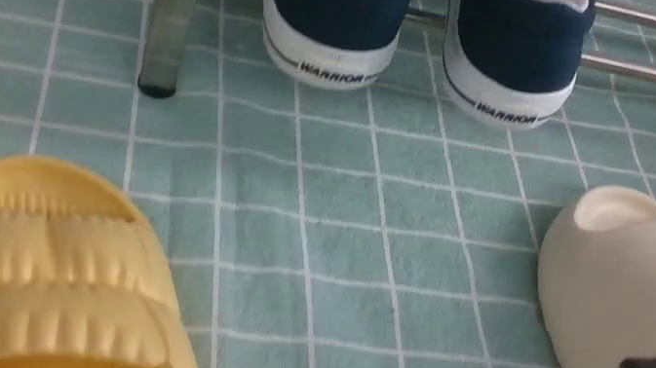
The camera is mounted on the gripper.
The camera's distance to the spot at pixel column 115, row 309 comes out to 0.338 meters.
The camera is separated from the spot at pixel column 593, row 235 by 0.480 meters.
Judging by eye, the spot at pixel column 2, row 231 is 0.359 meters from the camera.
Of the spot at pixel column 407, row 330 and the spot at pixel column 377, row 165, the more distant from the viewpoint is the spot at pixel column 377, row 165.
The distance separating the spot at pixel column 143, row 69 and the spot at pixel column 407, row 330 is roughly 0.205 meters.
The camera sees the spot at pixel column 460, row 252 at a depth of 0.495 meters.
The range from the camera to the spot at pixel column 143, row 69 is 0.493 meters.
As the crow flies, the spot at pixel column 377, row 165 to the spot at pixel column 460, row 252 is 0.073 meters.
